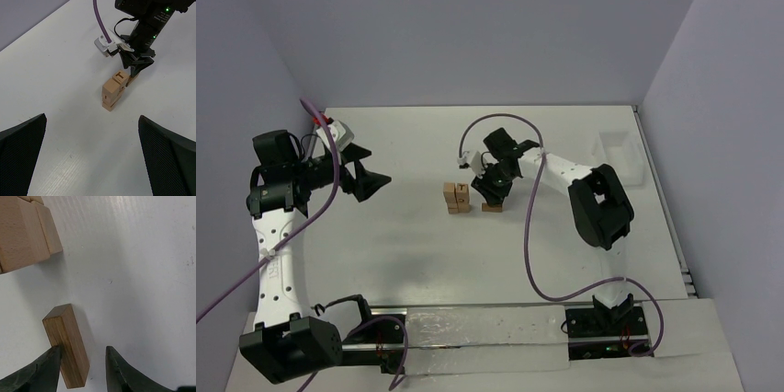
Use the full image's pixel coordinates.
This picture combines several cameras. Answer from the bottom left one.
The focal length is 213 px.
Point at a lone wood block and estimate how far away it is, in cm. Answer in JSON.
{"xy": [65, 341], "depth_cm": 14.7}
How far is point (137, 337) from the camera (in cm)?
17.3
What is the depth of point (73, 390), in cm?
19.9
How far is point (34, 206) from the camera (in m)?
0.110
